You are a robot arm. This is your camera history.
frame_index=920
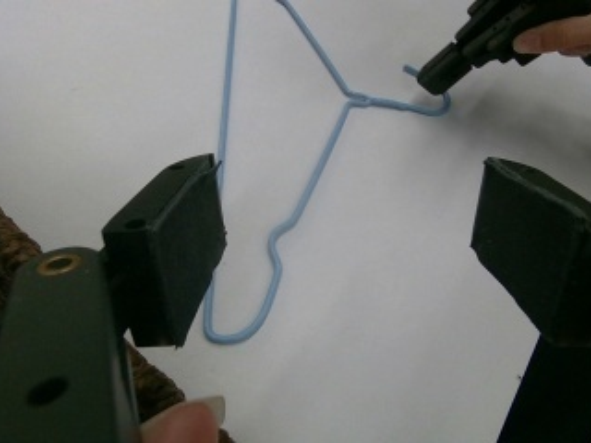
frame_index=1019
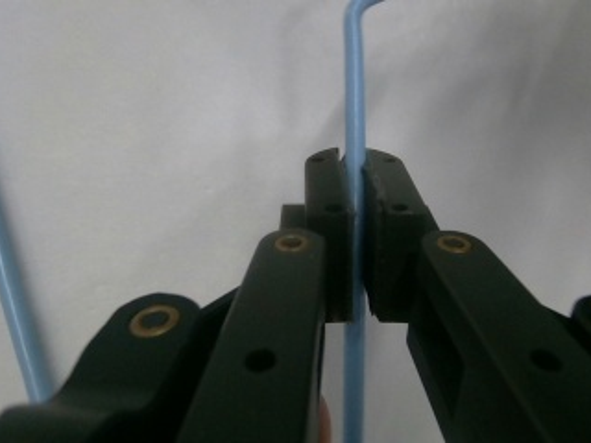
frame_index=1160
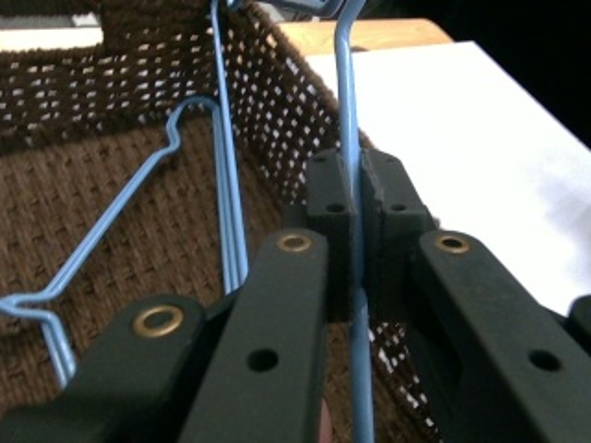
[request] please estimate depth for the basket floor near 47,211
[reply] 27.2 cm
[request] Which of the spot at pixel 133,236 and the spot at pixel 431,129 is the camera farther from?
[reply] the spot at pixel 431,129
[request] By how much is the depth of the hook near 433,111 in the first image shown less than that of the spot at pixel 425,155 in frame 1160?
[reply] 9.4 cm
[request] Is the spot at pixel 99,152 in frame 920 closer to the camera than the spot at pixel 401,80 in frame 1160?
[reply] yes
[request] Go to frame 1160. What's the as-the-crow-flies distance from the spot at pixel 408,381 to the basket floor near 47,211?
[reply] 26.0 cm
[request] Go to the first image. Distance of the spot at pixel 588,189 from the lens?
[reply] 33.4 cm
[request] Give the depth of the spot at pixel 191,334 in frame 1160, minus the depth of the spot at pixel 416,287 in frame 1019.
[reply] -2.0 cm
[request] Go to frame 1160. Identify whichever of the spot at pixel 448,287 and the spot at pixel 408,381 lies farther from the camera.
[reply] the spot at pixel 408,381
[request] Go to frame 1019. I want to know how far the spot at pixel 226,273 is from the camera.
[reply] 11.3 cm
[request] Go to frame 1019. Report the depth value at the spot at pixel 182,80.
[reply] 12.4 cm
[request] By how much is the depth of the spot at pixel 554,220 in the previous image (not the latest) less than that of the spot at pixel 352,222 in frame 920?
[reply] 13.5 cm
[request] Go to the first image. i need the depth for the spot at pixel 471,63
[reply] 30.7 cm
